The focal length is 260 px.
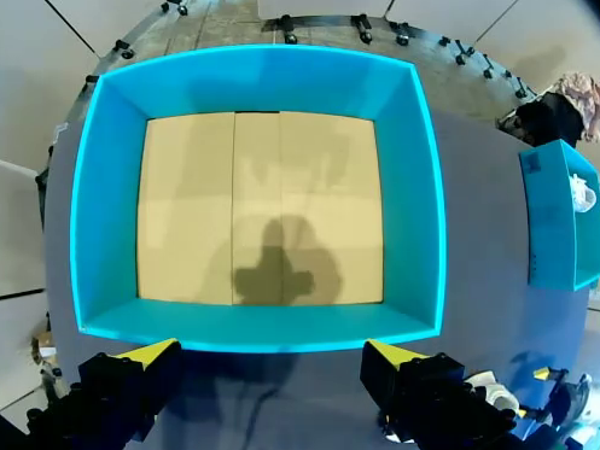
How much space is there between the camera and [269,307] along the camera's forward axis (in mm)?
325

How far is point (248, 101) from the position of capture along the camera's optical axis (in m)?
0.325

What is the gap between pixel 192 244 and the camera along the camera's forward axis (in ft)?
1.066

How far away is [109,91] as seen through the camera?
0.712 ft

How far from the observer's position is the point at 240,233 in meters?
0.334

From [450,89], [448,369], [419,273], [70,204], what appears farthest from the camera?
[450,89]

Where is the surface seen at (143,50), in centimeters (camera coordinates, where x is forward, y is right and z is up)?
(111.7, -94.7, 116.6)

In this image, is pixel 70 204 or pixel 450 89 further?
pixel 450 89

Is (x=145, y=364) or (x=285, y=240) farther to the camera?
(x=285, y=240)

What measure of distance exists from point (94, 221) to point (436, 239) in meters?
0.361

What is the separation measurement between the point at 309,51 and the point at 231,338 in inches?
11.69

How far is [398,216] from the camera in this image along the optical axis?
1.017ft

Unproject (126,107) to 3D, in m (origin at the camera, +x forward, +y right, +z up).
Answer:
(0.264, -0.231, 0.169)

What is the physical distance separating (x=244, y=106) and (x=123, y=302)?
32.1 cm

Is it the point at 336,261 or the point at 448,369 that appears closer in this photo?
the point at 448,369

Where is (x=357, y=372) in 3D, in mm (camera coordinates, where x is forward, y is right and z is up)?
(339, 95, -222)

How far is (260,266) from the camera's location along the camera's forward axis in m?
0.334

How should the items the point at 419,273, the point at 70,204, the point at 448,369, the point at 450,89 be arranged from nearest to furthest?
the point at 448,369 → the point at 419,273 → the point at 70,204 → the point at 450,89

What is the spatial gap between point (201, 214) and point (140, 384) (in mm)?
292

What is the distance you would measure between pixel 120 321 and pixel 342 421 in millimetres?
370

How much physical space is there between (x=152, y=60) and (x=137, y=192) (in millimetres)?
193

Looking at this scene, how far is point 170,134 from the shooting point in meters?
0.332

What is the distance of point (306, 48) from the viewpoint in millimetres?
223
